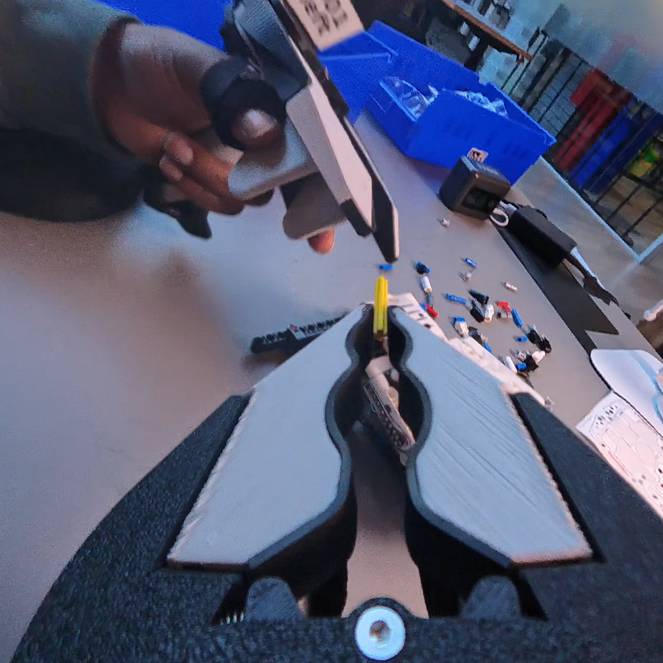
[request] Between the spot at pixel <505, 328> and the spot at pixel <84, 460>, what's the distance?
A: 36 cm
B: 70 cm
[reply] A
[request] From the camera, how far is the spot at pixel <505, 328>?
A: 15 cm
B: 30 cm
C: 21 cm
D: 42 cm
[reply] D
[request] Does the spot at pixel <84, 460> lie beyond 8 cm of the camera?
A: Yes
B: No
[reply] A
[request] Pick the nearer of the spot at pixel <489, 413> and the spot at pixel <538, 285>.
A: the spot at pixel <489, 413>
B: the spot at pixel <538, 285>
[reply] A
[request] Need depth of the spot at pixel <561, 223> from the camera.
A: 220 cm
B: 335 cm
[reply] B
